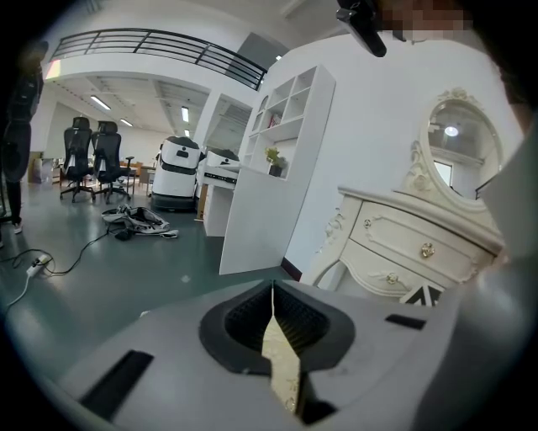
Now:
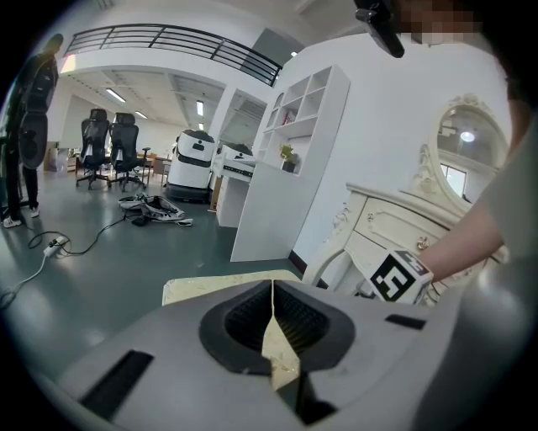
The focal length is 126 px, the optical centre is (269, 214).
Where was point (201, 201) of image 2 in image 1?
[187, 210]
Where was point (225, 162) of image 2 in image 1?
[206, 169]
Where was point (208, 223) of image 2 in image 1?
[194, 234]
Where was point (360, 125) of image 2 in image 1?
[347, 125]
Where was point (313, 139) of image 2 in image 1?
[299, 141]
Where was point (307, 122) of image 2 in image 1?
[292, 124]
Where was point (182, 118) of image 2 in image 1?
[168, 125]
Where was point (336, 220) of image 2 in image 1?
[329, 228]
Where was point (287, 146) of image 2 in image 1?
[272, 150]
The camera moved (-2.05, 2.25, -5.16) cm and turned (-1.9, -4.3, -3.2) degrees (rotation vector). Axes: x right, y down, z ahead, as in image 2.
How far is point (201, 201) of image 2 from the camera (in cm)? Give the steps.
Same point in image 1: (187, 210)
Lens distortion: too large to triangulate
Depth ≈ 193.9 cm
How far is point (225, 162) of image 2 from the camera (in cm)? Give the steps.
Same point in image 1: (206, 169)
Lens distortion: too large to triangulate
Depth ≈ 67.6 cm
